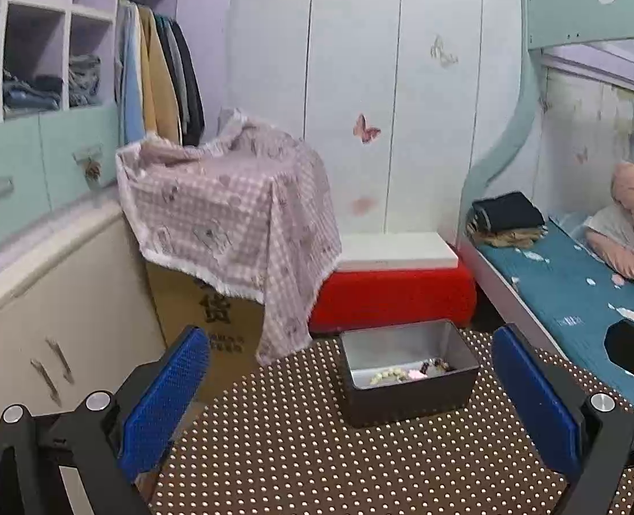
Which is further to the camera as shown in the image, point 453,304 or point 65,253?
point 453,304

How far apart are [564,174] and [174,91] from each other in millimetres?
1939

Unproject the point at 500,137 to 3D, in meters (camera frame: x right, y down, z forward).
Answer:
(0.891, -0.577, 1.494)

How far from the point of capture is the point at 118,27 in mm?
838

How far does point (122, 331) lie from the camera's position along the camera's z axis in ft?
2.917

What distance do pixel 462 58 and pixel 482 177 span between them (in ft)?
1.940

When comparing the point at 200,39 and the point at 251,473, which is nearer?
the point at 251,473

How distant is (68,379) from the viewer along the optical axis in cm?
62.3

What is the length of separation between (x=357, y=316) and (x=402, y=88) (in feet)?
3.410

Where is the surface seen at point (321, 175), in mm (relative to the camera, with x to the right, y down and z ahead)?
(15, -330, 1414)

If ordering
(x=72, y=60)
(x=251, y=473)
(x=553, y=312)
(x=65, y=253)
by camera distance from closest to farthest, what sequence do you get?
(x=251, y=473), (x=65, y=253), (x=72, y=60), (x=553, y=312)

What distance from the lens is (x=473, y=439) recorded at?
0.329 metres

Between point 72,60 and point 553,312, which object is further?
point 553,312

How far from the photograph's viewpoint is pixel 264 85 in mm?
1443

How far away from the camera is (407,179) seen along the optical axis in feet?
5.323

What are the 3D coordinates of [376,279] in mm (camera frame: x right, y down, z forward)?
(242, 88, 1426)

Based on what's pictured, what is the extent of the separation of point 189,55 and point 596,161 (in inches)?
85.13

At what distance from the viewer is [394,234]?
5.594ft

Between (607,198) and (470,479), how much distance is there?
2106 mm

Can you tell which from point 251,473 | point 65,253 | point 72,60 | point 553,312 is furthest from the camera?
point 553,312

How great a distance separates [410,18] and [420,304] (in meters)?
1.293

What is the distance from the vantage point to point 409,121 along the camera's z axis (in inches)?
59.08

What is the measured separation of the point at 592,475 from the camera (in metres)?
0.044
